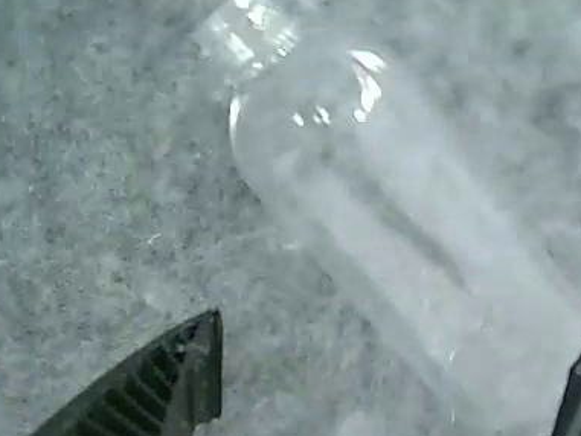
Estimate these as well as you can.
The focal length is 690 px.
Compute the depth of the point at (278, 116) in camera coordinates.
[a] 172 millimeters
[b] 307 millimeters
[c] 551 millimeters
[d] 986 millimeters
a
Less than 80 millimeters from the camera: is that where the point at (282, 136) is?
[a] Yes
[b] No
b
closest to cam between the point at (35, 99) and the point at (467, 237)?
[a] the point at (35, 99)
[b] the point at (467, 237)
a
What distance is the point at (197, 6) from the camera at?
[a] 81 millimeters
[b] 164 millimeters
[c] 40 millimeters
b
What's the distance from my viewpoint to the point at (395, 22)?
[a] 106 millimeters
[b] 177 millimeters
b
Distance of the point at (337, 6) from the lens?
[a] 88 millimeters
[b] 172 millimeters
b
